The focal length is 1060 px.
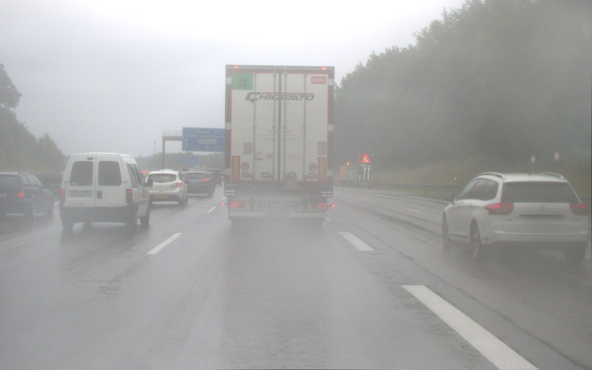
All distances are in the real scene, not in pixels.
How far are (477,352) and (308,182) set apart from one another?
16.1 m

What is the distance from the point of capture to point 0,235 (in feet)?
97.1

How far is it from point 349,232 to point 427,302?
12.7 m

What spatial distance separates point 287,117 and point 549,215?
1017 centimetres

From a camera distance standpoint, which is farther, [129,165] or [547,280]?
[129,165]

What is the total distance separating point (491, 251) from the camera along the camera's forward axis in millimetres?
16155

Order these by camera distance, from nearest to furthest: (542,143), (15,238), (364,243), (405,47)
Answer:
1. (364,243)
2. (405,47)
3. (15,238)
4. (542,143)

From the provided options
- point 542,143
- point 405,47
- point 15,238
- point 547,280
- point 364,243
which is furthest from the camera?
point 542,143

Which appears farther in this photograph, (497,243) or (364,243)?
(364,243)

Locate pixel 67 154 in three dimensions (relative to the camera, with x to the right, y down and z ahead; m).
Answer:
(-5.33, -0.63, 24.81)

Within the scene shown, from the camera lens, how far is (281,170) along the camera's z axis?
24944 millimetres

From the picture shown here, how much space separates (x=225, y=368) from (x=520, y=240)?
35.1 feet

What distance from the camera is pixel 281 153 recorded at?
24923mm

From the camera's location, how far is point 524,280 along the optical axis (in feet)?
51.9

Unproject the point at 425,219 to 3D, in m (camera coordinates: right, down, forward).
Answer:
(3.10, 0.90, 24.81)

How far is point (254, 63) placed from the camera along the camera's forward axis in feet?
81.5

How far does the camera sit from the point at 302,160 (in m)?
24.9

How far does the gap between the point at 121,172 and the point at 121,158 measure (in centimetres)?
34

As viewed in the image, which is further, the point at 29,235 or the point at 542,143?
the point at 542,143

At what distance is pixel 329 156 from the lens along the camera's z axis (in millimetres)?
25014

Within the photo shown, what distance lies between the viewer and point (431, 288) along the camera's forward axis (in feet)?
44.8

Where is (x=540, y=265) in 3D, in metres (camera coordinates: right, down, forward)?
(3.67, 1.25, 15.76)

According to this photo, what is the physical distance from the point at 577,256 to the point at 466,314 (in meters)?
5.25
